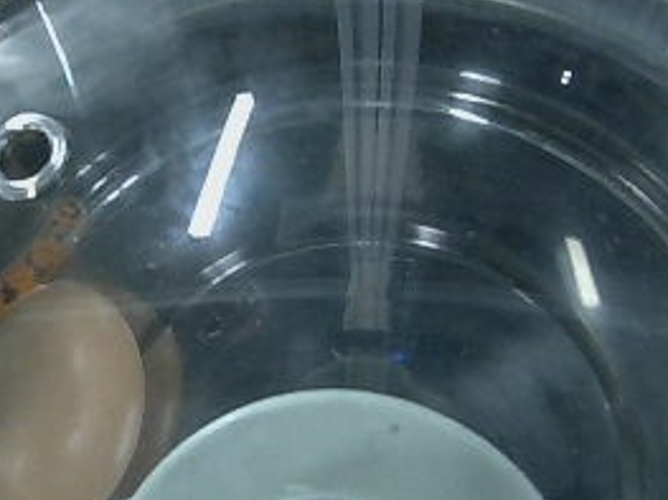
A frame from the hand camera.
1. What's the depth of the spot at (219, 92) in this frame?
Relative to the camera, the spot at (219, 92) sits at a depth of 0.237 m.
2. Work out how far the spot at (448, 488) is from the camera's viewpoint.
The camera is separated from the spot at (448, 488) by 0.157 m.
3. What depth does the camera see the spot at (3, 338) at?
The spot at (3, 338) has a depth from the camera of 0.255 m.
4. Give the depth of the spot at (476, 498) relative to the camera.
The spot at (476, 498) lies at roughly 0.158 m from the camera.
